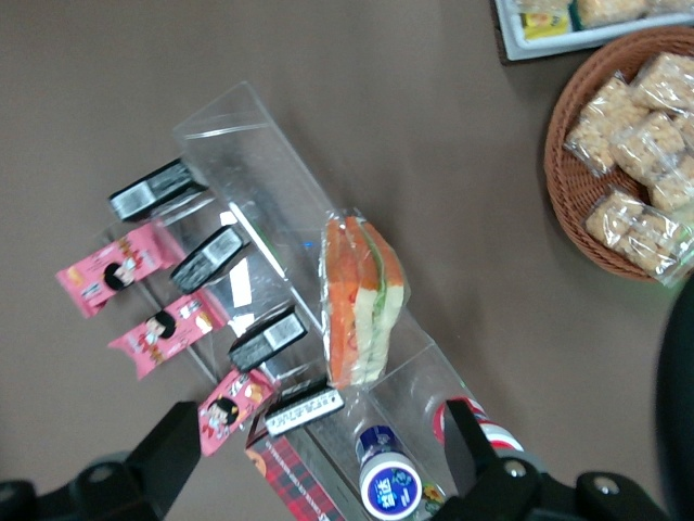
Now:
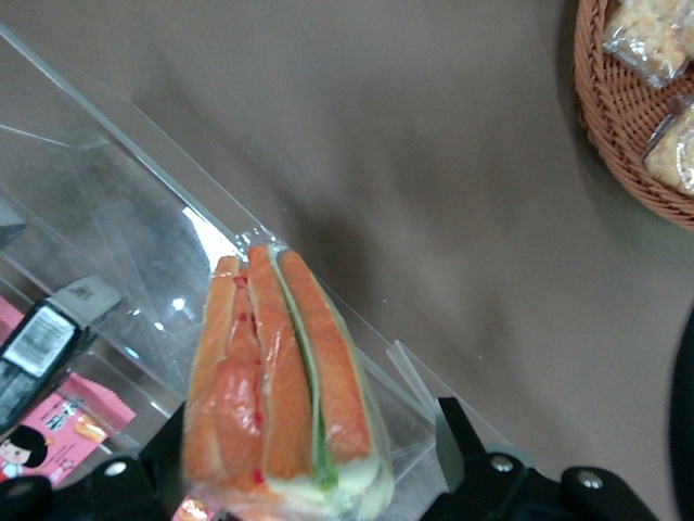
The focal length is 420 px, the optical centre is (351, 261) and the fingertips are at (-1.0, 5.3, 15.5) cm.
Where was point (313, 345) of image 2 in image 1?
[381, 254]
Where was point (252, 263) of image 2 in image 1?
[348, 223]
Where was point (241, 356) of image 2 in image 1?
[347, 255]
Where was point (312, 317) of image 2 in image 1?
[380, 246]
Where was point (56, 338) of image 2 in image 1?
[231, 247]
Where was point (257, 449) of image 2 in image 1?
[358, 279]
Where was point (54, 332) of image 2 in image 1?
[230, 244]
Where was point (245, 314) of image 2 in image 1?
[345, 242]
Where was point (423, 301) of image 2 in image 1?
[426, 288]
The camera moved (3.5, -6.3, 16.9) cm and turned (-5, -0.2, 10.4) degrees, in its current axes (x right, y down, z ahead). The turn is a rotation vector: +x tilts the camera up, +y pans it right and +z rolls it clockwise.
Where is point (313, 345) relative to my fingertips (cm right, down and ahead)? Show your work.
In image 1: (381, 254)
Lens distortion: small
With the camera's turn undone = (381, 254) rotated by (5, 0.2, -10.4) degrees = (378, 212)
Disparity in y = 212 - 345 = -133 px
Pixels from centre = 212 - 261 = -49 px
Depth = (focal length * move down - pixels from centre * move ahead) / disparity = (420 * (-6.3) - (-49) * 16.9) / (-133) = (-2646 - (-828.1)) / (-133) = -1817.9 / (-133) = 13.7 cm
Right of the camera = (x - centre x) * depth / focal length = (313 - 351) * 13.7 / 420 = -1.2 cm
Down from the camera = (y - centre y) * depth / focal length = (345 - 261) * 13.7 / 420 = 2.7 cm
From the fingertips = (right, down, depth) - fingertips = (-1.2, 2.7, 13.7) - (-1.0, 5.3, 15.5) = (-0.2, -2.6, -1.8) cm
Between the fingers? no
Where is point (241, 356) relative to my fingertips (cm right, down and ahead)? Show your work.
In image 1: (347, 255)
Lens distortion: small
With the camera's turn undone = (347, 255) rotated by (5, 0.2, -10.4) degrees = (344, 219)
Disparity in y = 219 - 356 = -137 px
Pixels from centre = 219 - 261 = -42 px
Depth = (focal length * move down - pixels from centre * move ahead) / disparity = (420 * (-6.3) - (-42) * 16.9) / (-137) = (-2646 - (-709.8)) / (-137) = -1936.2 / (-137) = 14.1 cm
Right of the camera = (x - centre x) * depth / focal length = (241 - 351) * 14.1 / 420 = -3.7 cm
Down from the camera = (y - centre y) * depth / focal length = (356 - 261) * 14.1 / 420 = 3.2 cm
From the fingertips = (right, down, depth) - fingertips = (-3.7, 3.2, 14.1) - (-1.0, 5.3, 15.5) = (-2.7, -2.1, -1.4) cm
Between the fingers? no
